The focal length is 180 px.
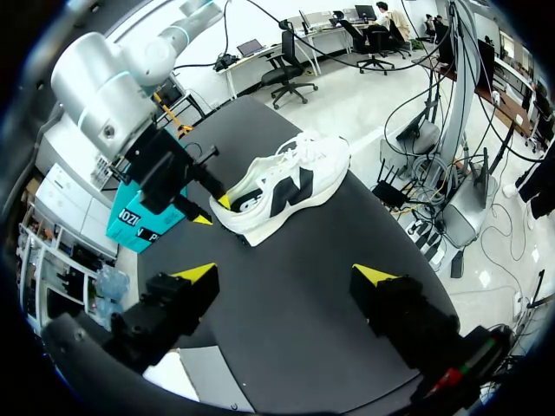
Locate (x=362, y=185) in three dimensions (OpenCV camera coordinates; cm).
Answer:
(16.0, -3.7, 33.5)

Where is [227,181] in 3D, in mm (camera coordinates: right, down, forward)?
(-149, -61, 486)

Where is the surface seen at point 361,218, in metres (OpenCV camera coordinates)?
(0.141, 0.027, 0.303)

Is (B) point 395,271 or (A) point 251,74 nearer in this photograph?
(B) point 395,271

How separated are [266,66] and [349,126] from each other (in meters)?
2.31

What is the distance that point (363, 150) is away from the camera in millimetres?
1330

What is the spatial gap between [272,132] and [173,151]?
39.4cm

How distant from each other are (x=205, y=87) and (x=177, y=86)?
658 millimetres

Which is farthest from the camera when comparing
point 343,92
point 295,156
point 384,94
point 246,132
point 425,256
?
point 343,92

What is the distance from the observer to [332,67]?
2497 mm

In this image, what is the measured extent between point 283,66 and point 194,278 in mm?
2288

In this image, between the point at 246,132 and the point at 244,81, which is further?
the point at 244,81

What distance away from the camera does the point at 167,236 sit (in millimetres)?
473

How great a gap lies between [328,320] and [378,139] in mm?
1525

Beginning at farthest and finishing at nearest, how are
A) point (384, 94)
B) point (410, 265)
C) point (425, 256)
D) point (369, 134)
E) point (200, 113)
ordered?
point (200, 113) → point (384, 94) → point (369, 134) → point (425, 256) → point (410, 265)

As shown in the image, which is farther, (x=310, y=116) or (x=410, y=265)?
(x=310, y=116)

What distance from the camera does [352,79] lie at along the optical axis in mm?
2034

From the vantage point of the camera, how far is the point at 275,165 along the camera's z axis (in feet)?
1.06

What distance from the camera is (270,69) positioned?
8.998 feet

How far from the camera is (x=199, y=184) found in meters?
0.54

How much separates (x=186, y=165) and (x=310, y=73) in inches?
127.06

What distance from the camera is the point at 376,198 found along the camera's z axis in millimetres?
310

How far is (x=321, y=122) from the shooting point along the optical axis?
5.598ft
